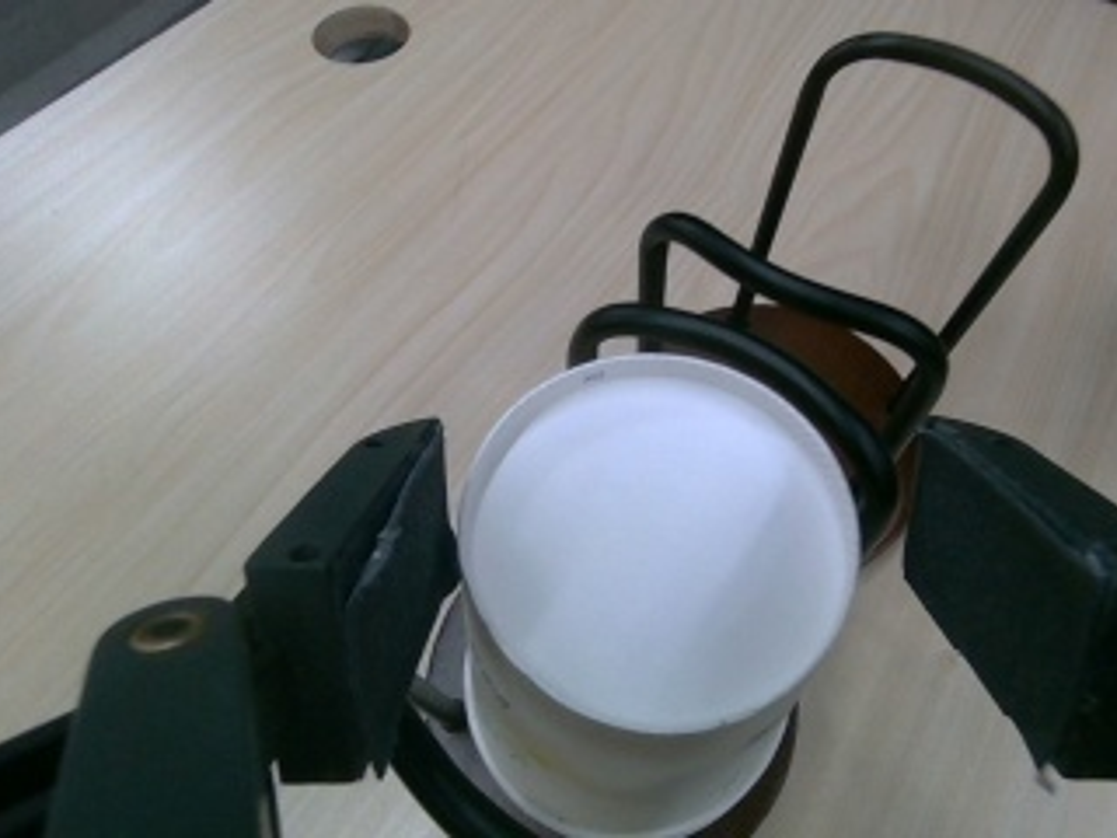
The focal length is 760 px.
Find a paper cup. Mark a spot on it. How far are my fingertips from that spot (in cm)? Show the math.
Where the fingertips would meet: pixel (672, 469), depth ~ 11.4 cm
Paper cup: pixel (661, 525), depth ~ 9.1 cm
Ahead = object depth - fingertip depth = 9.1 - 11.4 = -2.3 cm
Right of the fingertips ~ -0.3 cm
Down from the fingertips ~ 0.5 cm
Straight-line distance = sqrt(ahead**2 + right**2 + down**2) = sqrt((-2.3)**2 + (-0.3)**2 + 0.5**2) = 2.4 cm
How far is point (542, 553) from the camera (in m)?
0.090
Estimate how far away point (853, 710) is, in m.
0.227
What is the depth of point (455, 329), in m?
0.294
